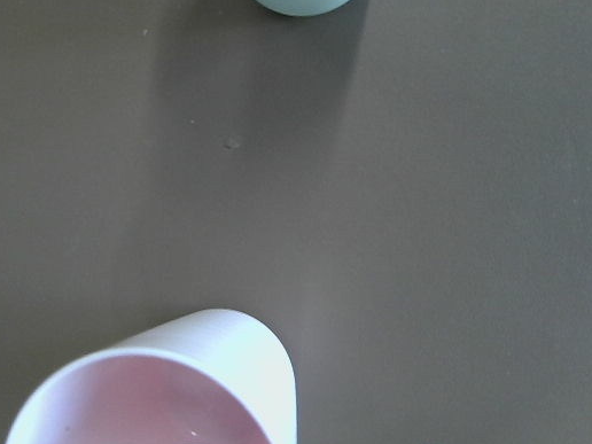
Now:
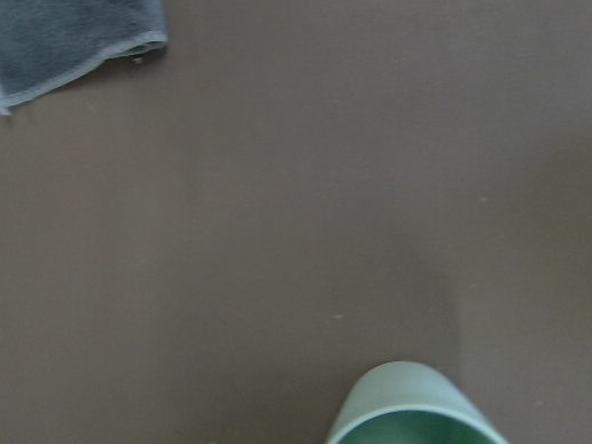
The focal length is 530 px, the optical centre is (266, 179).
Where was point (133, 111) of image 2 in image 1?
out of view
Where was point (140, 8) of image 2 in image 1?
out of view
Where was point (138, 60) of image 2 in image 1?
out of view
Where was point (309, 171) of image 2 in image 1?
out of view
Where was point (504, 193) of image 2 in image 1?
out of view
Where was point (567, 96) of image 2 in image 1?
out of view
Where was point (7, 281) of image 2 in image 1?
out of view
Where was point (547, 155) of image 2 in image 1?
out of view
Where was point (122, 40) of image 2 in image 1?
out of view
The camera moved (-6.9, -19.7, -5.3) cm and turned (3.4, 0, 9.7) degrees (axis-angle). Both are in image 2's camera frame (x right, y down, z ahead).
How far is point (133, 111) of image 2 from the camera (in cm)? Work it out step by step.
Same point in image 1: out of view, so can't triangulate
Estimated depth ≈ 29.3 cm
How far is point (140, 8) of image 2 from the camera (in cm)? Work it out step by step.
Same point in image 1: out of view, so can't triangulate
Estimated depth ≈ 27.9 cm
